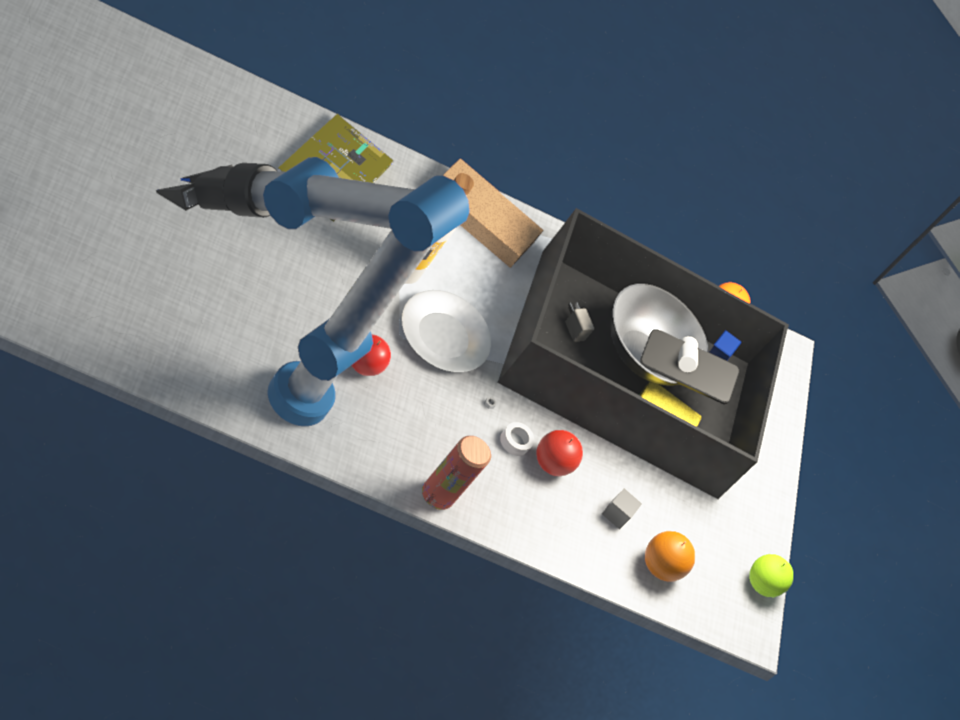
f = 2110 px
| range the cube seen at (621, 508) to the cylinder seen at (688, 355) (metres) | 0.28 |
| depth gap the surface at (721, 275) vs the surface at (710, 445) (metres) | 1.69 |
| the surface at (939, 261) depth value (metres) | 5.26 |
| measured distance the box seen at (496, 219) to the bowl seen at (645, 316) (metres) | 0.29 |
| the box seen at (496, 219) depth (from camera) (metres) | 3.38 |
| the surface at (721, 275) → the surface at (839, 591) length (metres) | 0.82 |
